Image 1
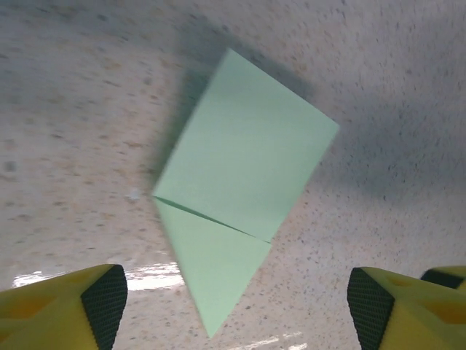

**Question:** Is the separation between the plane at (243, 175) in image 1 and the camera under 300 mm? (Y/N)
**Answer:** Y

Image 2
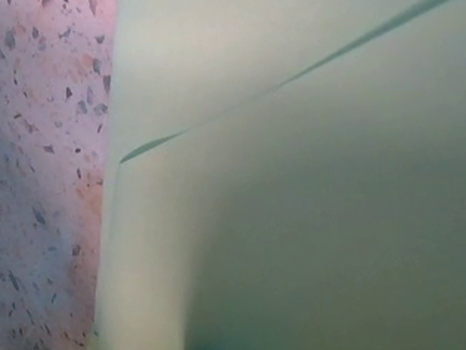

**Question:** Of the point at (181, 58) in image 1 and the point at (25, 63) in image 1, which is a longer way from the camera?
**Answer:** the point at (181, 58) in image 1

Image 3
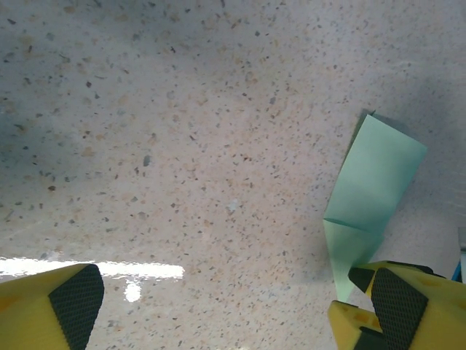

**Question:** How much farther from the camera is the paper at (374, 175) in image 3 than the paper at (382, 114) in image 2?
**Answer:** 212 mm

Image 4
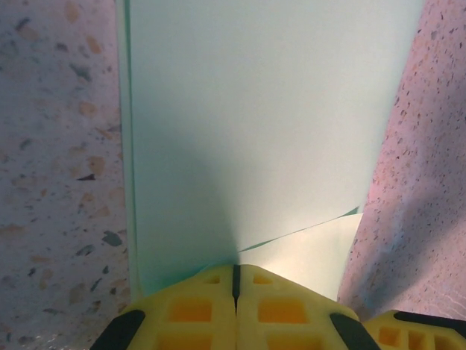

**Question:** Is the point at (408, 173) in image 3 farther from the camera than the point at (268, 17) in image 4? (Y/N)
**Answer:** Y

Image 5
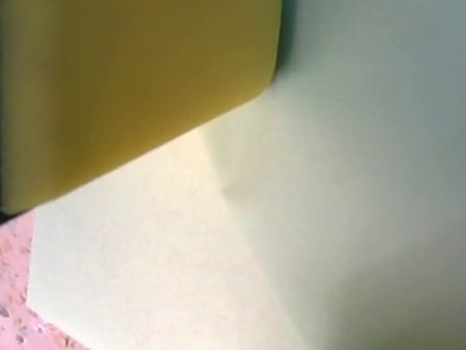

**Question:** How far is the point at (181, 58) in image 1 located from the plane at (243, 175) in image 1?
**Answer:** 82 mm

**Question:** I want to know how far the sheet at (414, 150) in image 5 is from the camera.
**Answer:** 70 mm

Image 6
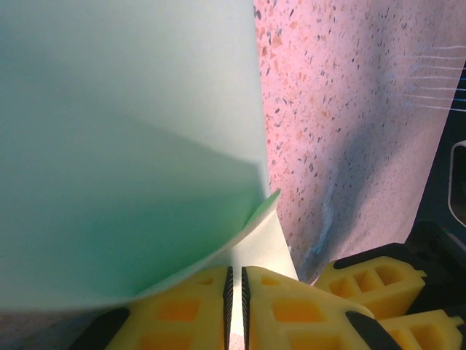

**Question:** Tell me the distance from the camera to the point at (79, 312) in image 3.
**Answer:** 82 mm

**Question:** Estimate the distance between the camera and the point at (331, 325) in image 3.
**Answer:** 232 mm

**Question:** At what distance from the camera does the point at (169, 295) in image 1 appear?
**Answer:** 201 mm

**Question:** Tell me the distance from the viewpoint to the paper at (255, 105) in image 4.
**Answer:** 78 mm

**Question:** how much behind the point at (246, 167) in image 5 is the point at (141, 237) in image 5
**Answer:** 21 mm

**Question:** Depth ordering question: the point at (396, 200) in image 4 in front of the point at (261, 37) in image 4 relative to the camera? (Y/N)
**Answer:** N

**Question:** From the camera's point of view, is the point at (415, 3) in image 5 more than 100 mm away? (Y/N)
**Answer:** N

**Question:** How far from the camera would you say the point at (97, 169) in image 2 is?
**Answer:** 96 mm

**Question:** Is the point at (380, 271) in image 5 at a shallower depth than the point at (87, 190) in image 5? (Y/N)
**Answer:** Y

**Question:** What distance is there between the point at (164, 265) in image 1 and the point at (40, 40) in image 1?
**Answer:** 149 mm

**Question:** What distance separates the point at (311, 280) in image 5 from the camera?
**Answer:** 85 mm

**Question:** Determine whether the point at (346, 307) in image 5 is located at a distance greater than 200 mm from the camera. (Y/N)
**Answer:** N

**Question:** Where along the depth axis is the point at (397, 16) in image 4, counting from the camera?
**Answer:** 98 mm

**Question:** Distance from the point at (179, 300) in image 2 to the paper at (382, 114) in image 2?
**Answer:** 47 mm

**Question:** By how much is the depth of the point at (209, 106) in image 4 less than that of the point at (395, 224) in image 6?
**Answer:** 300 mm

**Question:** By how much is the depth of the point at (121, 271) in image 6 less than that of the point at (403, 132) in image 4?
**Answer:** 61 mm

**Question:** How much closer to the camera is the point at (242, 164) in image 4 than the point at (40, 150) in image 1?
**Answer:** 67 mm

